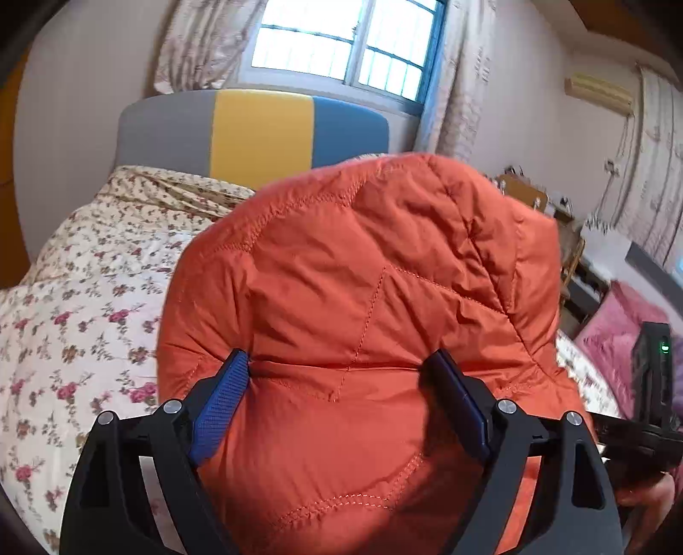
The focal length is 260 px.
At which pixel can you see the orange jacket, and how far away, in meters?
(363, 299), 0.101 meters

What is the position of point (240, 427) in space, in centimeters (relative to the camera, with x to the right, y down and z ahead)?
(-3.9, 5.4, 8.5)

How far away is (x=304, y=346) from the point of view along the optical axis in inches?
3.89

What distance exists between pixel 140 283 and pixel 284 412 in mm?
323

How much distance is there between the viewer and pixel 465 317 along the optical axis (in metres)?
0.10

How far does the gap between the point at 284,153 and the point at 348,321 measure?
919 millimetres

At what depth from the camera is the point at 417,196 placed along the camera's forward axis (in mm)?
104

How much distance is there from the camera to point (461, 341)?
0.335 ft

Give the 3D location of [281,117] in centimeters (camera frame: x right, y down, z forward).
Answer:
(-21.9, -61.3, 79.9)

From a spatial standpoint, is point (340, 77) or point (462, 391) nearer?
point (462, 391)

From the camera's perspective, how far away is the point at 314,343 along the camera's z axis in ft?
0.32

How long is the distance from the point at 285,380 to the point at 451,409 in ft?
0.21

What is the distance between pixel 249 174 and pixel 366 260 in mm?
870

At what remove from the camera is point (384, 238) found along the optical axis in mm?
104

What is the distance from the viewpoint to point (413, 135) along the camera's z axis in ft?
4.25

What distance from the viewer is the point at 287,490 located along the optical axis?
0.218 ft

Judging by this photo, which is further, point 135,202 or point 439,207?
point 135,202

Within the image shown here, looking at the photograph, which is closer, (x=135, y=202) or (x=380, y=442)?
(x=380, y=442)
